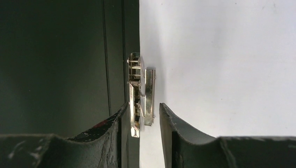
Q: left or right to line up w/ the paper at pixel column 216, row 63? Return JSON.
A: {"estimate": "right"}
Q: Along the approach vector, what's the offset from the TCP to the metal spine clip at pixel column 139, row 91, in centimeters? Return JSON.
A: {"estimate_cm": 2.7}
Q: What's the depth of the paper at pixel column 216, row 63 in this frame, in centimeters? Return JSON.
A: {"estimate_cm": 15.7}
Q: Which way is the metal spine clip at pixel column 139, row 91 from the fingertips, left or right, and how far, in centimeters? Return JSON. Count right as positive.
A: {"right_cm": -0.6}
